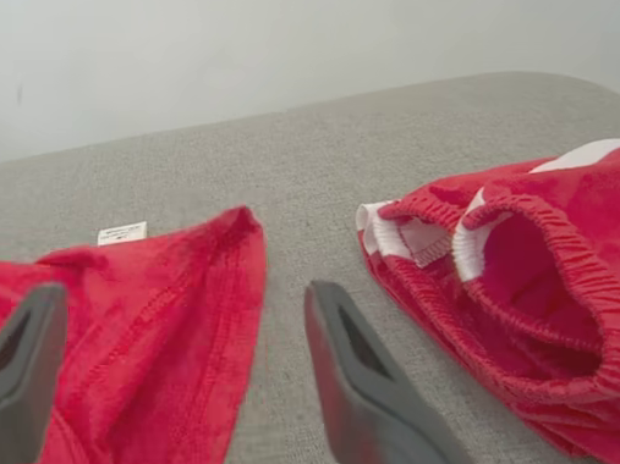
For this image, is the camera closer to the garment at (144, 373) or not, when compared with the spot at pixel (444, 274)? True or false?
True.

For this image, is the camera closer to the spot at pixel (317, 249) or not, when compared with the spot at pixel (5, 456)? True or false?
False.

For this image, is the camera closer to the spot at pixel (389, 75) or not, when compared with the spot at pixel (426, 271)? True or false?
False.

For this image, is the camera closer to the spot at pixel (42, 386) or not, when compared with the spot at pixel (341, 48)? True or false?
True.

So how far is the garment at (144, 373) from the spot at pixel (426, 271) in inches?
Approximately 4.5 inches.

